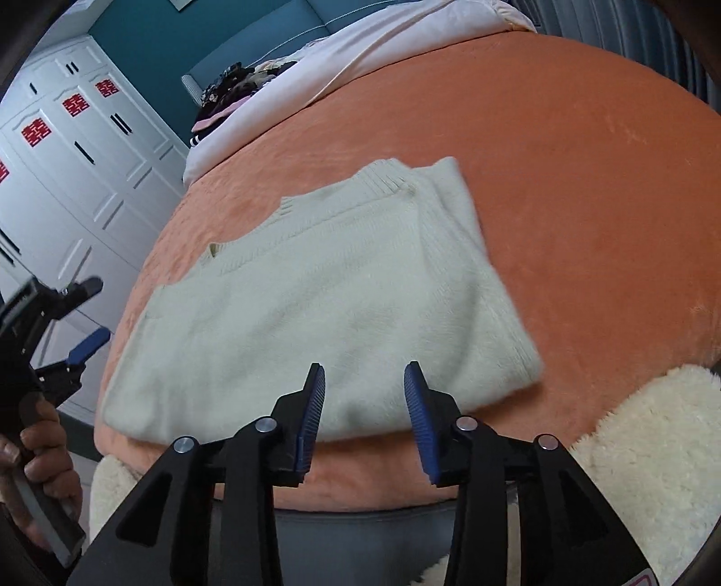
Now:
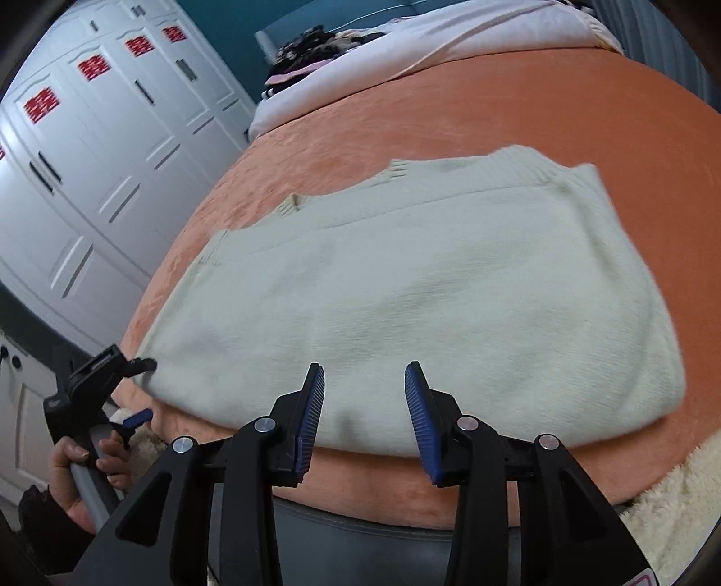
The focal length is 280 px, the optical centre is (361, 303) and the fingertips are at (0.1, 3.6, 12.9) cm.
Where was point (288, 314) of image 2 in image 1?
[201, 347]
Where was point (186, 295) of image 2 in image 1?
[138, 347]
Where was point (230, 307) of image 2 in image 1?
[166, 350]
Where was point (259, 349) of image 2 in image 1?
[185, 378]
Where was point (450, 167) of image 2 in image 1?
[325, 195]
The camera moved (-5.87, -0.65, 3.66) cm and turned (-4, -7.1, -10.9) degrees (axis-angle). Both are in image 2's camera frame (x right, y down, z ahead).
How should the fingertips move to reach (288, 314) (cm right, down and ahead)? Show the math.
Same point in image 1: (201, 347)
Lens distortion: too large to triangulate
Estimated depth ~ 19.0 cm
Right of the camera ~ -5.1 cm
Down from the camera ~ 0.8 cm
Offset = (right, down, depth) - fingertips = (-5.1, 0.8, 19.0) - (0.1, 3.6, 12.9) = (-5.2, -2.8, 6.1) cm
Is that point where the fingertips would close? no
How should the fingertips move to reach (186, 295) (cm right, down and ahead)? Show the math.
Same point in image 1: (138, 347)
Lens distortion: too large to triangulate
Estimated depth ~ 28.1 cm
Right of the camera ~ -20.5 cm
Down from the camera ~ -0.9 cm
Offset = (right, down, depth) - fingertips = (-20.5, -0.9, 28.1) - (0.1, 3.6, 12.9) = (-20.6, -4.5, 15.2) cm
Is that point where the fingertips would close? no
